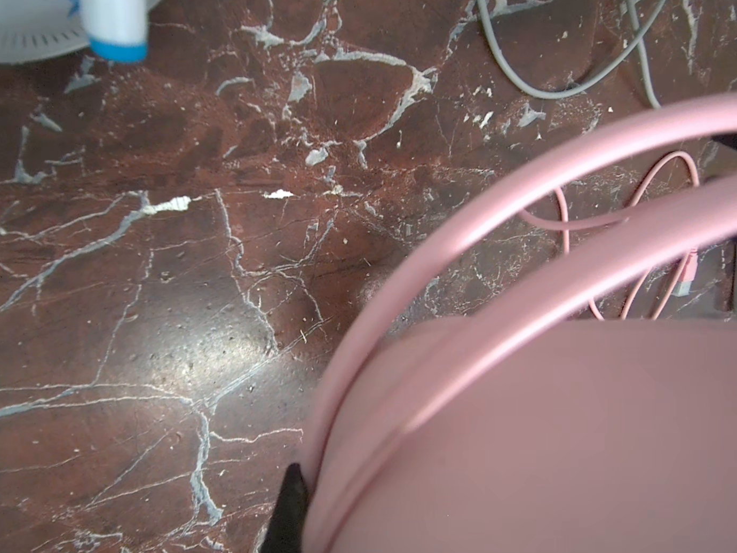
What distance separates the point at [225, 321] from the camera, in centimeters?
Maybe 18.4 centimeters.
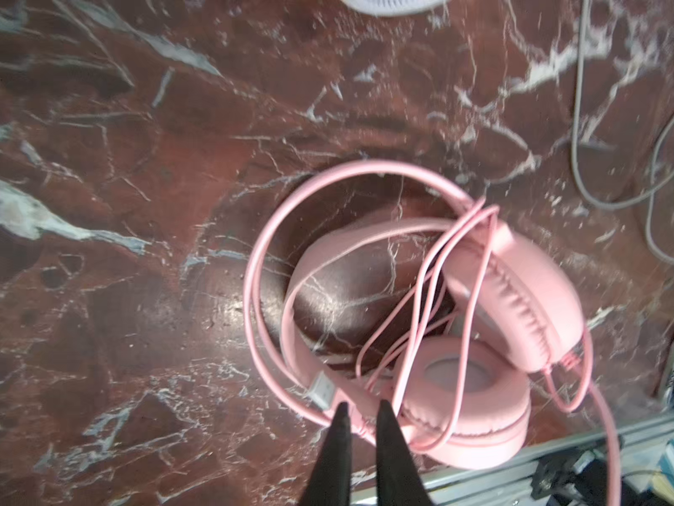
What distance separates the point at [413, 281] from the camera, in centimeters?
Maybe 24.2 centimeters.
